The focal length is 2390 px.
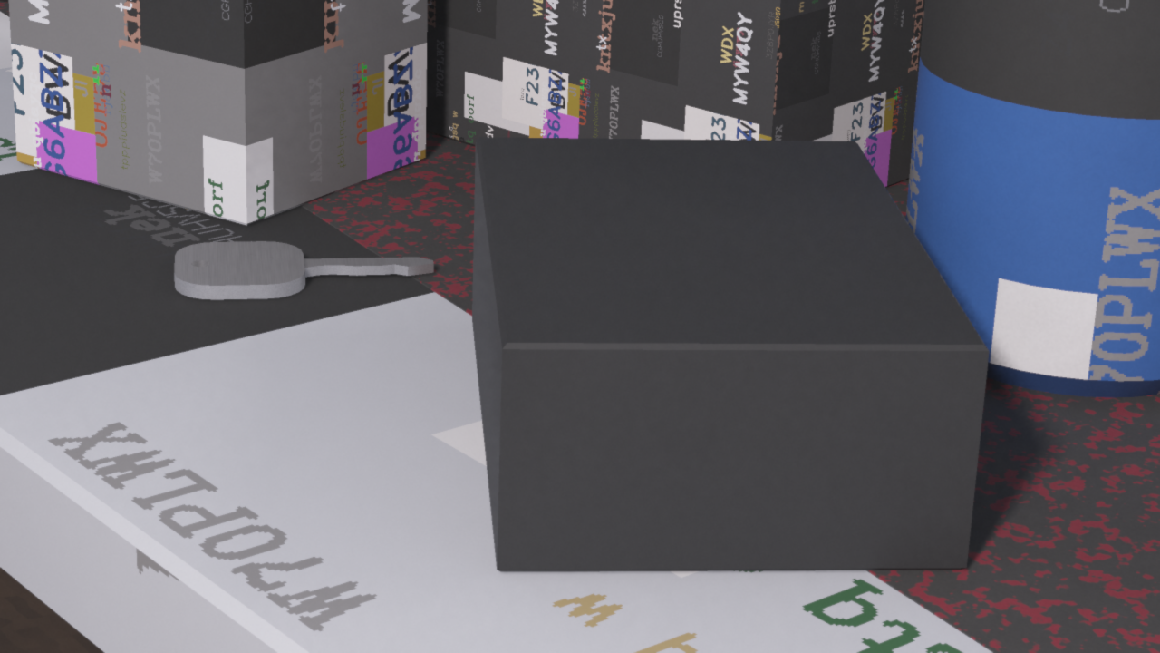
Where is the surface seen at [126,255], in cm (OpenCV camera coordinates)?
(-10.0, -1.6, 52.8)

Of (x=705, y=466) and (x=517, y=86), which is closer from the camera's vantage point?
(x=705, y=466)

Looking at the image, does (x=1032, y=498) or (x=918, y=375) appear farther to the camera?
(x=1032, y=498)

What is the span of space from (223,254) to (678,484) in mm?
168

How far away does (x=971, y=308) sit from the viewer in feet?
1.538

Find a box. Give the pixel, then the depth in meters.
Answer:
(716, 361), 0.380 meters

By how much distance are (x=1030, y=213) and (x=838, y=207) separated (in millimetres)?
38

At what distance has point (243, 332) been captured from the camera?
19.20 inches

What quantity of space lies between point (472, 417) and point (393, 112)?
0.152m

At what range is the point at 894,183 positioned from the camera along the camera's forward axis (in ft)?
1.949

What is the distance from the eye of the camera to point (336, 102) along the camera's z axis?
565 mm

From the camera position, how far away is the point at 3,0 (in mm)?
737

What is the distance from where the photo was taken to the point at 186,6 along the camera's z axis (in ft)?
1.768

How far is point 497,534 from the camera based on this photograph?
1.274 ft

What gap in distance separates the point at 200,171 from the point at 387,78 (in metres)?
0.055

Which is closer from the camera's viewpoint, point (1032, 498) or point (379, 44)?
point (1032, 498)

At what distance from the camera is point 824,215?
17.40 inches

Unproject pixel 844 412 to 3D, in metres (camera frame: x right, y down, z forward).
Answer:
(0.042, 0.014, 0.385)
